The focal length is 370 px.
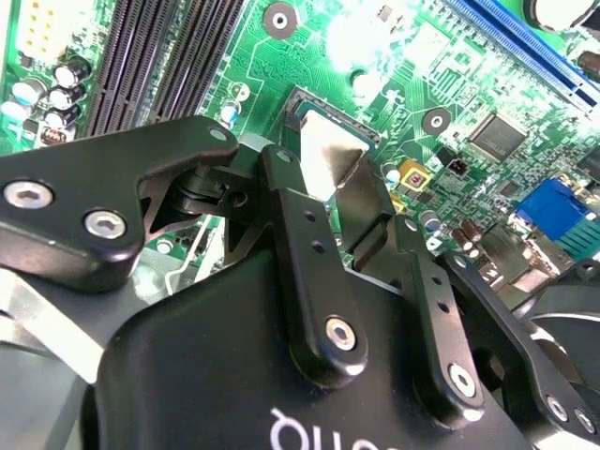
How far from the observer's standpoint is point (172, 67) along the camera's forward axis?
0.135 m

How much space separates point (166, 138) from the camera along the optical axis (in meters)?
0.097

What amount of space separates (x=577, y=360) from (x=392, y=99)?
126 millimetres

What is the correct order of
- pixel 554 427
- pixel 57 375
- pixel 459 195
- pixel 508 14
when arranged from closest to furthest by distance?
pixel 554 427, pixel 508 14, pixel 459 195, pixel 57 375

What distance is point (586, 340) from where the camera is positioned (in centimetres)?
14.0

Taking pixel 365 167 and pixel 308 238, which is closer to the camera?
pixel 308 238

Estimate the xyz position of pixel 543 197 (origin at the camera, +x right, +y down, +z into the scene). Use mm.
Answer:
(116, -12, 175)

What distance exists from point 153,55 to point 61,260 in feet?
0.315

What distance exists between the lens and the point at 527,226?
0.190 meters

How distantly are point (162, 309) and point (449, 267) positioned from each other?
9.3 centimetres

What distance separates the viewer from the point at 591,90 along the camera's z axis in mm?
141

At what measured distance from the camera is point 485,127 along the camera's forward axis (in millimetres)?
158

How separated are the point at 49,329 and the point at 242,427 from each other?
3.8 cm

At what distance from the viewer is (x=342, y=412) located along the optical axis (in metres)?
0.062

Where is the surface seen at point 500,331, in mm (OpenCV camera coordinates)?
(58, 31, 105)

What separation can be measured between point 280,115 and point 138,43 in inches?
2.25

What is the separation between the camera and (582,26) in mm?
136

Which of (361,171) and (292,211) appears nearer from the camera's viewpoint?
(292,211)

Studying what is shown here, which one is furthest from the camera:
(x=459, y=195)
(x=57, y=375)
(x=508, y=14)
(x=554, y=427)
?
(x=57, y=375)

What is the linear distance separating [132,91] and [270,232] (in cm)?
8.7

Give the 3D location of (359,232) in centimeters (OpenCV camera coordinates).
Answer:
(2.3, 0.3, 13.8)

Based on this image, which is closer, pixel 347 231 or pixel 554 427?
pixel 554 427

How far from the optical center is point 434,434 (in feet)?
0.221
